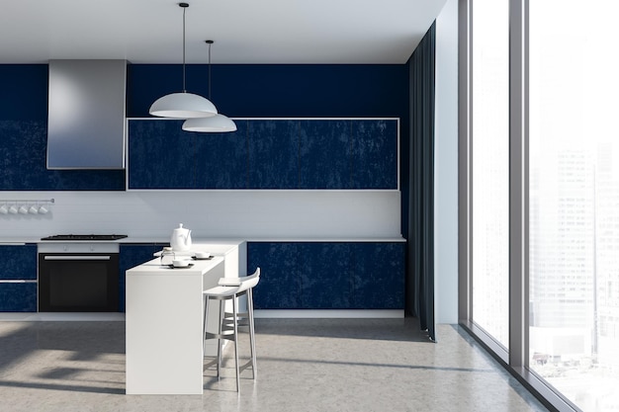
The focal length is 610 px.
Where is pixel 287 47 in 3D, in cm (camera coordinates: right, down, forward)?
(-25, -175, 671)

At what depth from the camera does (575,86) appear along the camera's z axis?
12.4 feet

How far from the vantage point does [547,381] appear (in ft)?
14.0

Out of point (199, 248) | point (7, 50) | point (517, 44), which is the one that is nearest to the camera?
point (517, 44)

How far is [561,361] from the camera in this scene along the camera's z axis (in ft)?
13.0

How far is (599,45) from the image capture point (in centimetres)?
346

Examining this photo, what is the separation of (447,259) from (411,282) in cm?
56

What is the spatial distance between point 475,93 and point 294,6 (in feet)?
7.05

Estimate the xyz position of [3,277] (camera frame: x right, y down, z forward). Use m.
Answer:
(-3.42, 0.79, 6.77)

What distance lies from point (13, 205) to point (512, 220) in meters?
5.86

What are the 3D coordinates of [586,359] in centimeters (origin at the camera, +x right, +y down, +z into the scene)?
(162, 89, 354)

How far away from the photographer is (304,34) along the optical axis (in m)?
6.15

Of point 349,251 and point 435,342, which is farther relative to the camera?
point 349,251

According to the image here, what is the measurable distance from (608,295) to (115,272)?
5.15 metres

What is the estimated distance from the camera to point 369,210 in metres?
7.52

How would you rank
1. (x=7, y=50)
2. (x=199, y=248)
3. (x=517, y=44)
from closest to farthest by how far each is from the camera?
1. (x=517, y=44)
2. (x=199, y=248)
3. (x=7, y=50)

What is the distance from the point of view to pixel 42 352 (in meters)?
5.55

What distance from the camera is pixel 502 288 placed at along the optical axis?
17.1 ft

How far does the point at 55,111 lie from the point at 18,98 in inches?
31.5

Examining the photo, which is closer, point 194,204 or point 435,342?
point 435,342

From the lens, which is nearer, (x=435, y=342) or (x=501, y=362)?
(x=501, y=362)

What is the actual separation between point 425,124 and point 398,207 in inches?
63.6

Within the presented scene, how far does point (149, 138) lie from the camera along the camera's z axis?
23.3 feet
